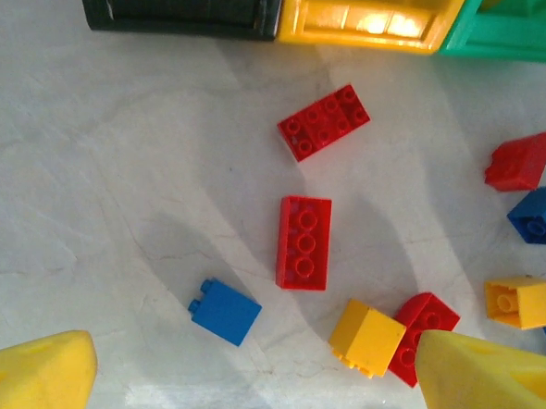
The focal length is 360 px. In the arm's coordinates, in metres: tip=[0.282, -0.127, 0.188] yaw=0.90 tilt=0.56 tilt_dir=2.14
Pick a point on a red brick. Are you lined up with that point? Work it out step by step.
Red brick: pixel (304, 241)
Where the gripper would land: (207, 281)
Gap right in the image ~ 0.066 m
Gap up in the image ~ 0.027 m
Image right, in the arm's axes = (cos(yaw), sin(yaw)) = (cos(0.90), sin(0.90)) = (0.622, 0.783)
Image up, in the arm's axes = (-sin(yaw), cos(yaw)) = (-0.783, 0.622)
Move = gap right * image right + gap up * image up = 0.066 * (0.622, 0.783) + 0.027 * (-0.783, 0.622) = (0.020, 0.068) m
Goal = tip + move = (0.282, -0.127) + (0.020, 0.068) = (0.302, -0.059) m
Distance to move = sqrt(0.020**2 + 0.068**2) = 0.071 m
Lined up (within 0.02 m)? 0.071 >= 0.02, so no
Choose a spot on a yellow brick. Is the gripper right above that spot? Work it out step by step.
Yellow brick: pixel (366, 337)
Where the gripper would land: (207, 281)
Gap right in the image ~ 0.107 m
Gap up in the image ~ -0.038 m
Image right, in the arm's axes = (cos(yaw), sin(yaw)) = (cos(0.90), sin(0.90)) = (0.622, 0.783)
Image up, in the arm's axes = (-sin(yaw), cos(yaw)) = (-0.783, 0.622)
Move = gap right * image right + gap up * image up = 0.107 * (0.622, 0.783) + (-0.038) * (-0.783, 0.622) = (0.096, 0.060) m
Goal = tip + move = (0.282, -0.127) + (0.096, 0.060) = (0.378, -0.067) m
Distance to move = sqrt(0.096**2 + 0.060**2) = 0.113 m
Lined up (within 0.02 m)? 0.113 >= 0.02, so no
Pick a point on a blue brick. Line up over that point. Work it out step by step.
Blue brick: pixel (226, 311)
Where the gripper would land: (207, 281)
Gap right in the image ~ 0.013 m
Gap up in the image ~ -0.019 m
Image right, in the arm's axes = (cos(yaw), sin(yaw)) = (cos(0.90), sin(0.90)) = (0.622, 0.783)
Image up, in the arm's axes = (-sin(yaw), cos(yaw)) = (-0.783, 0.622)
Move = gap right * image right + gap up * image up = 0.013 * (0.622, 0.783) + (-0.019) * (-0.783, 0.622) = (0.023, -0.002) m
Goal = tip + move = (0.282, -0.127) + (0.023, -0.002) = (0.305, -0.129) m
Distance to move = sqrt(0.023**2 + (-0.002)**2) = 0.023 m
Lined up to begin with (within 0.02 m)? 0.023 >= 0.02, so no
